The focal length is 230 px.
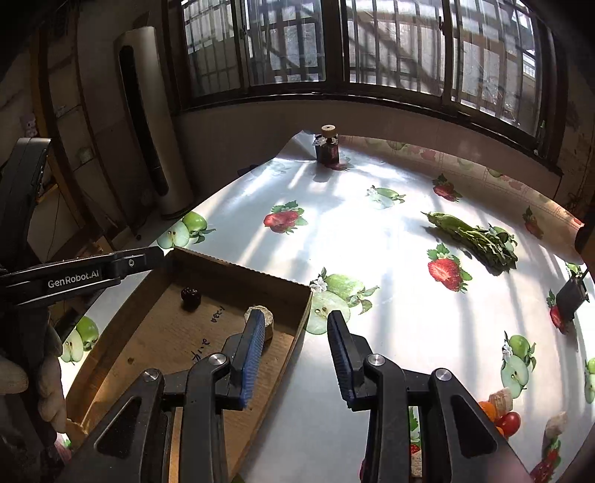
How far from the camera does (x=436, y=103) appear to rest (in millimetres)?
802

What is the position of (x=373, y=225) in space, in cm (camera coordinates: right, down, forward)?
(12.6, -4.9, 34.5)

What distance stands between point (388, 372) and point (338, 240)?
0.881 feet

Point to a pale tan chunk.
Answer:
(269, 322)

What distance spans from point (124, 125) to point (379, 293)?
1992mm

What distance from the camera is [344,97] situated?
94.1 cm

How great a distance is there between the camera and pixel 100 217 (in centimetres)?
135.8

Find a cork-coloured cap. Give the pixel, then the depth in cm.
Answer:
(328, 131), 46.3 cm

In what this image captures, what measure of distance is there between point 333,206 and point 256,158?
1.247m

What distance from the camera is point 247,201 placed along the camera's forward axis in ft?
1.374

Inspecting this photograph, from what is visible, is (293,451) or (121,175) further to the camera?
(121,175)

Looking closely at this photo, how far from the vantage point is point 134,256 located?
14.0 centimetres

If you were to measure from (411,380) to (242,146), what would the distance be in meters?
1.629

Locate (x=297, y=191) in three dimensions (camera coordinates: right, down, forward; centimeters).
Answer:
(0.7, -12.8, 43.6)

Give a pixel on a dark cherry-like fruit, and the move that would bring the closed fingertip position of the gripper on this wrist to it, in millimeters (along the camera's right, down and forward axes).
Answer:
(190, 296), offset (-124, 12, 122)

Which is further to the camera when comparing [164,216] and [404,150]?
[164,216]

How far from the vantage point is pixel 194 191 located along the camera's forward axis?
6.584 ft

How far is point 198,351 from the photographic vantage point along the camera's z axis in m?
0.214

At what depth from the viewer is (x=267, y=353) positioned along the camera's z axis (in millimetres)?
214

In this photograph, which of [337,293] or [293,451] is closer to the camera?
[293,451]
